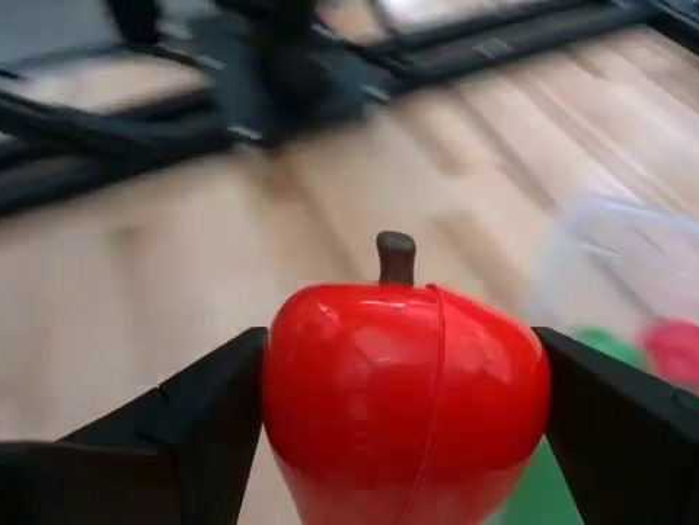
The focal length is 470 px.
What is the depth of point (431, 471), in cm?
7.8
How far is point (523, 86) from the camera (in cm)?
42.3
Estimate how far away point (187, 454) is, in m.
0.06
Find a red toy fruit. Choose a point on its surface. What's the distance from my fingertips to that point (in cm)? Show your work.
Where the fingertips would meet: pixel (408, 345), depth ≈ 10.9 cm
Red toy fruit: pixel (407, 372), depth ≈ 7.7 cm
Ahead = object depth - fingertip depth = 7.7 - 10.9 = -3.2 cm
Right of the fingertips ≈ -0.3 cm
Down from the fingertips ≈ -0.1 cm
Distance = sqrt(ahead^2 + right^2 + down^2) = sqrt((-3.2)^2 + (-0.3)^2 + (-0.1)^2) = 3.2 cm
